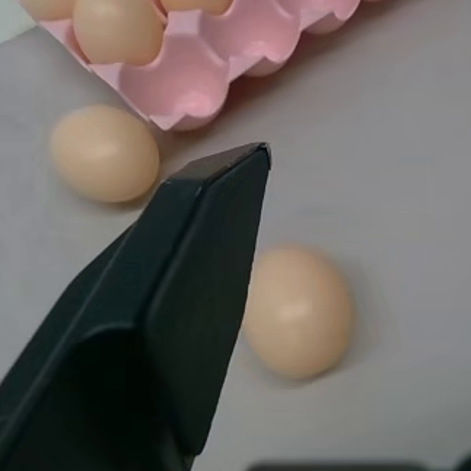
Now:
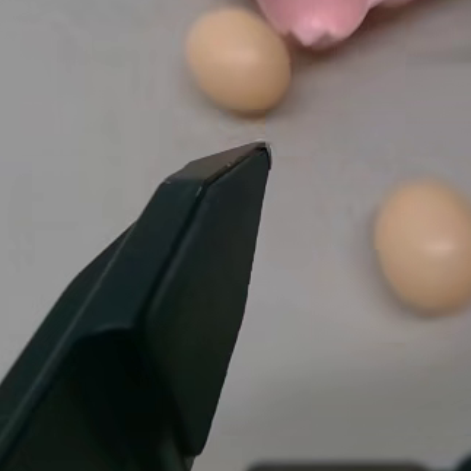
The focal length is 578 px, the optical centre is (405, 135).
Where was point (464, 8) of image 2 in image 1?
[348, 60]
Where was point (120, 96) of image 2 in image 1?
[4, 205]
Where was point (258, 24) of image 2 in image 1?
[123, 115]
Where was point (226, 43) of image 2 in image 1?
[89, 140]
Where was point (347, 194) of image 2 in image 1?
hidden
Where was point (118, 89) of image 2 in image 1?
[3, 198]
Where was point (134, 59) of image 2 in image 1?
[20, 165]
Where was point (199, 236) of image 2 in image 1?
on the gripper
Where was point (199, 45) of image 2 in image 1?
[63, 147]
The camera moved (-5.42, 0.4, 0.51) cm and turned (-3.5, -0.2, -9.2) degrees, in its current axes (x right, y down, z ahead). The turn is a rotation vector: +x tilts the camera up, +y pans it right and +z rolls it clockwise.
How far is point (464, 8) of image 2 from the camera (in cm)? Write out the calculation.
Match in image 1: (348, 60)
Lens distortion: small
With the camera's turn undone = (348, 60) rotated by (3.5, 0.2, 9.2) degrees = (365, 16)
Shift in x = 365 - 464 = -99 px
Pixels from centre = 365 - 405 = -40 px
Depth = (focal length * move right - pixels from centre * move ahead) / shift = (578 * (-5.42) - (-40) * 0.51) / (-99) = (-3132.76 - (-20.4)) / (-99) = -3112.36 / (-99) = 31.4 cm
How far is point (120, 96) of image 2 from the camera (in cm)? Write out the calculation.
Match in image 1: (4, 205)
Lens distortion: too large to triangulate
Depth by eye: about 24.7 cm
